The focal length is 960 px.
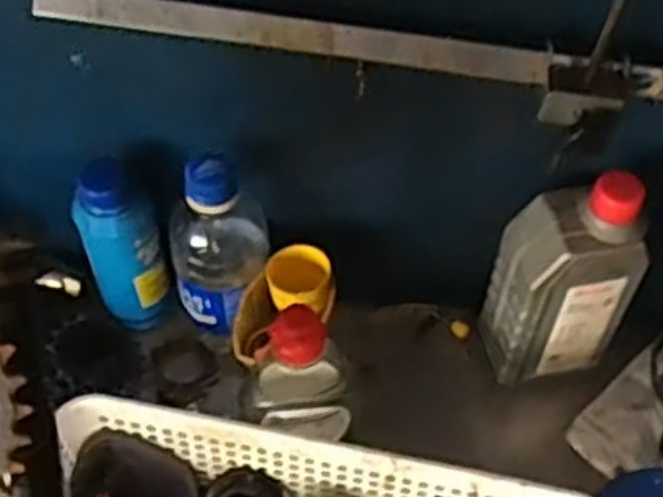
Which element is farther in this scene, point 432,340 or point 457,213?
point 432,340

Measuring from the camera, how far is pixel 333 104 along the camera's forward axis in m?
0.586

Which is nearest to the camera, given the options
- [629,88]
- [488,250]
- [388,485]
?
[629,88]

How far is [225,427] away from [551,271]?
0.216 metres

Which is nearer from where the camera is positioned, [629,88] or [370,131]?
[629,88]

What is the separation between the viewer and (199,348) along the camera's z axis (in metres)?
0.698

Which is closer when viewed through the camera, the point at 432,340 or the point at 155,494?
the point at 155,494

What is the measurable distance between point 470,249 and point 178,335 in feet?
0.710

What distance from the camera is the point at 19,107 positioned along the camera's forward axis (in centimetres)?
61.0

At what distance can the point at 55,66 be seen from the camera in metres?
0.582

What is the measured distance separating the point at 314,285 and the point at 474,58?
0.618 feet

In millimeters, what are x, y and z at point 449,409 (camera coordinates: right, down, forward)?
(86, 117, 694)

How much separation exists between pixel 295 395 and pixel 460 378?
171mm

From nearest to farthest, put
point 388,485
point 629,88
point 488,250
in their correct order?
point 629,88, point 388,485, point 488,250

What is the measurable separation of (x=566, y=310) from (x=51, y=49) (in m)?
0.347

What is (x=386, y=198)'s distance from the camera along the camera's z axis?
646 millimetres

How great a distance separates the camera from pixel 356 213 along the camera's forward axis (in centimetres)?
66.0

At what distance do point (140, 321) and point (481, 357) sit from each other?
24.4cm

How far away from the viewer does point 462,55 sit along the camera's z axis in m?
0.514

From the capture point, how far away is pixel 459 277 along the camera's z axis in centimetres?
66.5

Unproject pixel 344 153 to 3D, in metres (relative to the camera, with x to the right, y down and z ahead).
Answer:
(0.008, -0.061, 0.620)

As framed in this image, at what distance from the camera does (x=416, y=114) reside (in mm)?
583

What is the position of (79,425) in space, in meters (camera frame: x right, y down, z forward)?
(-0.149, 0.106, 0.588)
